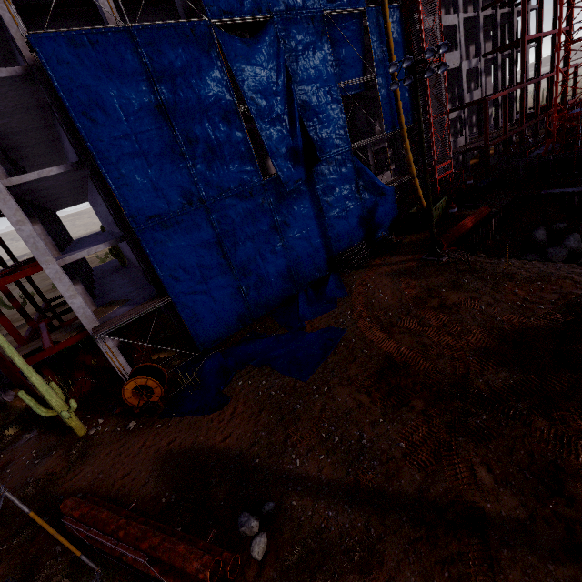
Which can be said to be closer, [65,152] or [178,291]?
[178,291]

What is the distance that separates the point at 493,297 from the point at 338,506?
11733 mm

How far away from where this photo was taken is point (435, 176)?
86.2ft

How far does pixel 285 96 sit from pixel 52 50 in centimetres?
1121

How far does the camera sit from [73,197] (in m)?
27.0

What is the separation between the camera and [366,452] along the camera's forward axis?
927cm

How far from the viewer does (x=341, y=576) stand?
680 centimetres

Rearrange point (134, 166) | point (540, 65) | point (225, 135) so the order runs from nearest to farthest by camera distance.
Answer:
point (134, 166) < point (225, 135) < point (540, 65)

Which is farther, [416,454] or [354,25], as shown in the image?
[354,25]

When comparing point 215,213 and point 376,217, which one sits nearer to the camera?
point 215,213

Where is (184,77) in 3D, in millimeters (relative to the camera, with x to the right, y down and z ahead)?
(-5356, -10689, 14586)

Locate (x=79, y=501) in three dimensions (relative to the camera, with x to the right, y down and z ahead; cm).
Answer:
(-708, 705, 974)

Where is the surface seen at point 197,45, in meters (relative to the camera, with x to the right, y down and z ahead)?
(-4.70, -12.40, 14.66)

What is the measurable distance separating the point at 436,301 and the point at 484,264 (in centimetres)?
468

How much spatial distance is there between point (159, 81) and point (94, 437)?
57.2 ft

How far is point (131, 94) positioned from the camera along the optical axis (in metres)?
13.5

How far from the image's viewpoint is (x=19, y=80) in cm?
1325

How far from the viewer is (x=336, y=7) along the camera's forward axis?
18.6m

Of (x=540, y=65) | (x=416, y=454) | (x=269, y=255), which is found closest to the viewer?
(x=416, y=454)

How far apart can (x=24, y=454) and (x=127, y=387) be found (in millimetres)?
6920

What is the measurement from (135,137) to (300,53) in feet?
37.7

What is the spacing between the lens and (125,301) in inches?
726

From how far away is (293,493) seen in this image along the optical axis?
882 centimetres
